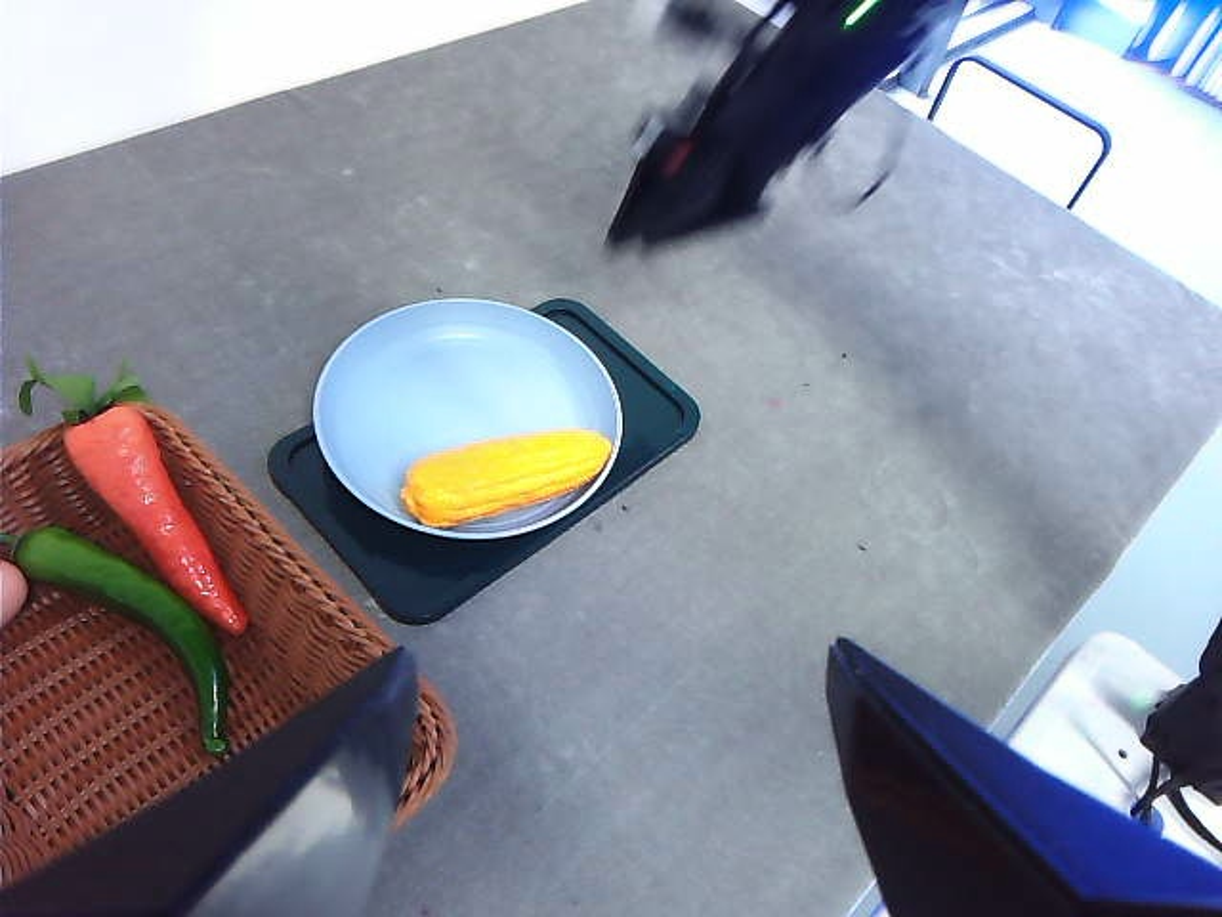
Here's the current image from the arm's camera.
the plate vs the carrot, which is further away the plate
How long is the corn at its longest point? approximately 0.144 meters
Quick one: is the corn under 0.1 meters wide? Return a boolean. true
